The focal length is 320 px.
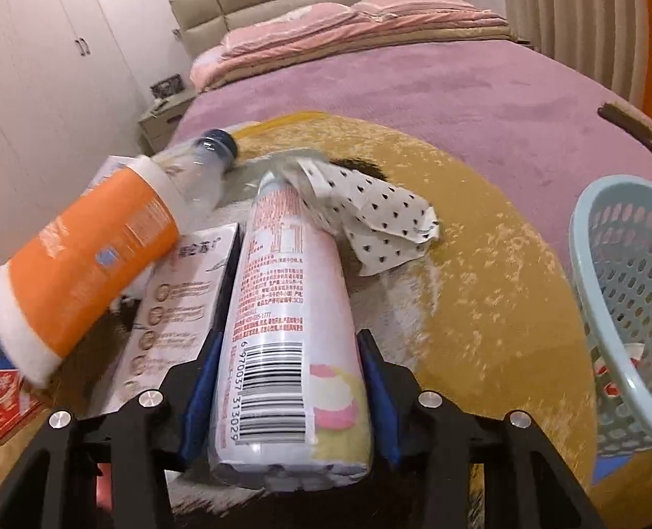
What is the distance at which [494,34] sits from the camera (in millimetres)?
1175

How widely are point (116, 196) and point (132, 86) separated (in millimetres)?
2357

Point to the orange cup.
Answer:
[86,277]

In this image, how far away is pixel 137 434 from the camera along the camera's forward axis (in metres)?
0.057

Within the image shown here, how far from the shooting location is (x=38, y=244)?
0.110 meters

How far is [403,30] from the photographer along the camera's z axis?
3.880 ft

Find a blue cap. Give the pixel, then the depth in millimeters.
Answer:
(219, 145), 247 millimeters

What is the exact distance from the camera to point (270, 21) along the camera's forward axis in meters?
1.256

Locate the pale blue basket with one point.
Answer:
(628, 298)

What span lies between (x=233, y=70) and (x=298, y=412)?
1.521 metres

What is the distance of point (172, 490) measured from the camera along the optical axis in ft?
0.365

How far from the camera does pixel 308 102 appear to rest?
853mm

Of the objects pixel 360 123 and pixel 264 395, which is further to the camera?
pixel 360 123

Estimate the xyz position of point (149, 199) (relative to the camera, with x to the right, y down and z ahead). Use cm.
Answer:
(-8.8, -3.3, 14.1)

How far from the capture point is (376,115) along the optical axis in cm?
71.1

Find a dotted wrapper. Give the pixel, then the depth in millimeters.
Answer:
(381, 220), 155 millimeters

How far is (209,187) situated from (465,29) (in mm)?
1674

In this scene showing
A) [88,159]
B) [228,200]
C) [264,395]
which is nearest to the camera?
[264,395]

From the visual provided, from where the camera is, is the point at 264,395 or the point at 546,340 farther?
the point at 546,340

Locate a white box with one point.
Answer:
[179,298]

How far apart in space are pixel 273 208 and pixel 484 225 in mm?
120

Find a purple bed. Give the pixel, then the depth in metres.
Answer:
(474, 91), 0.734 metres

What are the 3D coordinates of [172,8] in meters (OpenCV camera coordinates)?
(-0.897, -1.606, 1.320)
